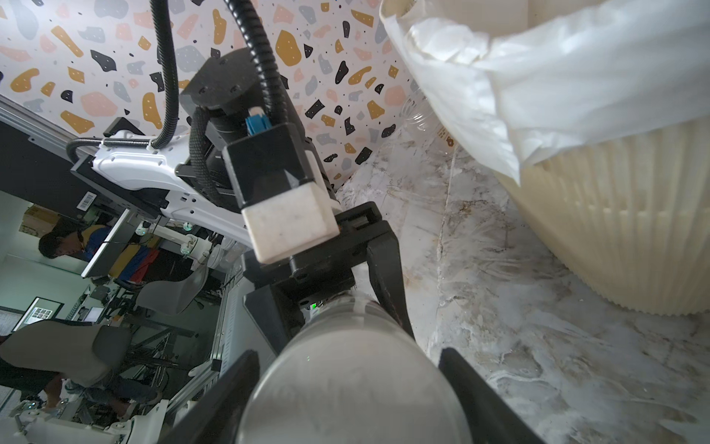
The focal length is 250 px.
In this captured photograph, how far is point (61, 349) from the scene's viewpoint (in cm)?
181.0

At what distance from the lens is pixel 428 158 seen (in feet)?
1.715

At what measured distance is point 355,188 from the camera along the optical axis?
0.666 meters

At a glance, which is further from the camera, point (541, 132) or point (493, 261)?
point (493, 261)

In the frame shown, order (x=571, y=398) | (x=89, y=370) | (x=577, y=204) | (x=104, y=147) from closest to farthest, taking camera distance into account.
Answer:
(x=577, y=204) < (x=571, y=398) < (x=104, y=147) < (x=89, y=370)

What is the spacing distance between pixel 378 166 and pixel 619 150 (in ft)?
1.840

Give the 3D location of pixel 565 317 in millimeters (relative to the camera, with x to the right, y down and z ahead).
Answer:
(230, 96, 264)

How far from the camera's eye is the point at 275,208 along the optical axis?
0.088 meters

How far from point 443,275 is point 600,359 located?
17.9 cm

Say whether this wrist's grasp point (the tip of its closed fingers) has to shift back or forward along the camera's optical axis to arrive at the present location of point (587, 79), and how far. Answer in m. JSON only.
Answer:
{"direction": "back", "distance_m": 0.032}

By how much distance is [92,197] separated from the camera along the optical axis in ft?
2.353

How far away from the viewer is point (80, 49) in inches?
19.93

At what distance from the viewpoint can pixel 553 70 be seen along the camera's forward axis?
6.6cm

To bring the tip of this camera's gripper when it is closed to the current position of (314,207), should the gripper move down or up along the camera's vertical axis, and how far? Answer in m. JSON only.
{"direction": "up", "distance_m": 0.055}

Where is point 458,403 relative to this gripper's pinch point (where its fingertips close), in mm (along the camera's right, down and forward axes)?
(28, -6, -31)

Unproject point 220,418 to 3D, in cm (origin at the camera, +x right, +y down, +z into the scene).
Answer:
(-3.5, 5.0, 6.8)

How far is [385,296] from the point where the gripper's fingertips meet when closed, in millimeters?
56

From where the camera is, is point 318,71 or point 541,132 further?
point 318,71

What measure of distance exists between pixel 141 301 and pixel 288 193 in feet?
7.247

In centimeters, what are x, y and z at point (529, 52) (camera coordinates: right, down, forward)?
(4.9, -4.3, 6.8)

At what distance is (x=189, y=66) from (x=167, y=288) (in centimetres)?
183.9

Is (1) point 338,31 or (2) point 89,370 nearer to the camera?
(1) point 338,31

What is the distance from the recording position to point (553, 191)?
0.140 metres

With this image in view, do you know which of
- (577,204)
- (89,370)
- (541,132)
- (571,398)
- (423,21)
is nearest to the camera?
(541,132)

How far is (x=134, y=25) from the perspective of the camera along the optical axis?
0.506 m

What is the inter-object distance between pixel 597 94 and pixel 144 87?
2.529ft

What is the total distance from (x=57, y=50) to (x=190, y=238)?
2.947 feet
